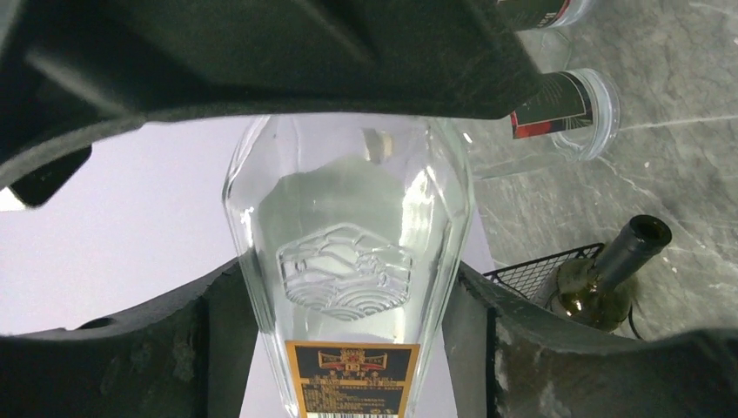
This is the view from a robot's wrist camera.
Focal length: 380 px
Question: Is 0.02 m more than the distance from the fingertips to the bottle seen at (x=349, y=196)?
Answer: no

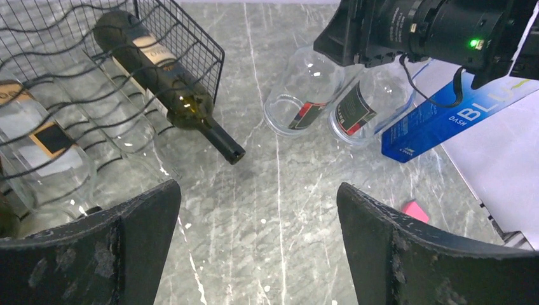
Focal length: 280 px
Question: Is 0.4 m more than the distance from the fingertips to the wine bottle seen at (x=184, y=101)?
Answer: yes

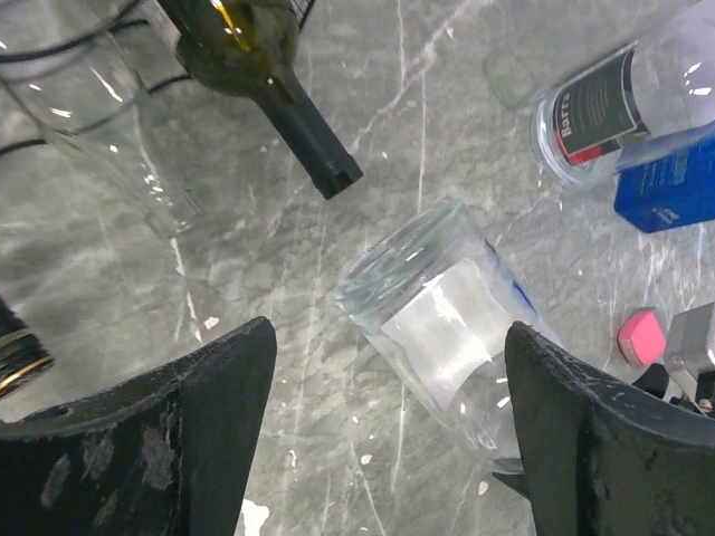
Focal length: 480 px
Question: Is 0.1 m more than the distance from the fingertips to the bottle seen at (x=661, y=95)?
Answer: no

